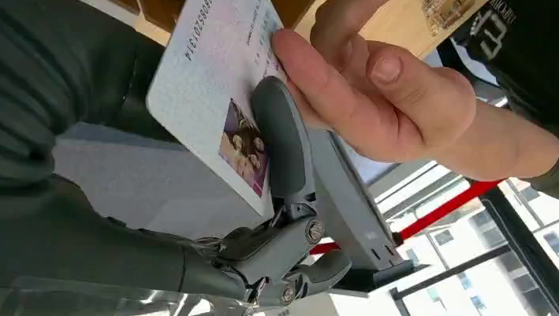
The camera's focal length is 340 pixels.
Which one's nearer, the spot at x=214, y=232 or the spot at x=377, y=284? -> the spot at x=377, y=284
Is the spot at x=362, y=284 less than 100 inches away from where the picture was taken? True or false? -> true
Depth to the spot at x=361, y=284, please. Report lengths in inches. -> 42.2 inches
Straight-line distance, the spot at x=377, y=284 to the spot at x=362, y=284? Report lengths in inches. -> 1.9 inches
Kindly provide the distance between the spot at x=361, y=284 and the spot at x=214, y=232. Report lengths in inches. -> 74.5 inches
